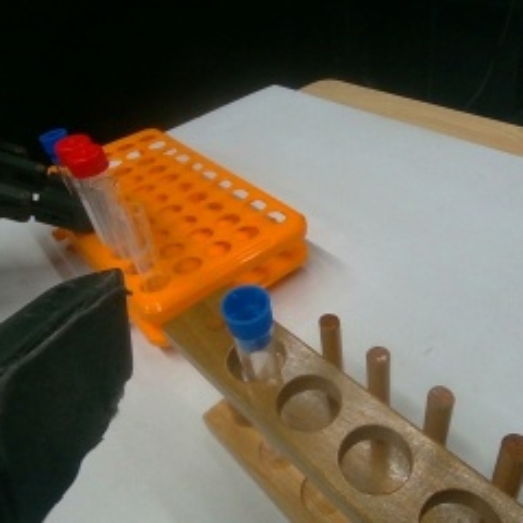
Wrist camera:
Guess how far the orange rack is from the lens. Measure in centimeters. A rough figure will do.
32

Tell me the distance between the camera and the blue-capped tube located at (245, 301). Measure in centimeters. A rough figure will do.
16

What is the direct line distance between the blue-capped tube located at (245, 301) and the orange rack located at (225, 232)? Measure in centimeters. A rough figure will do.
17

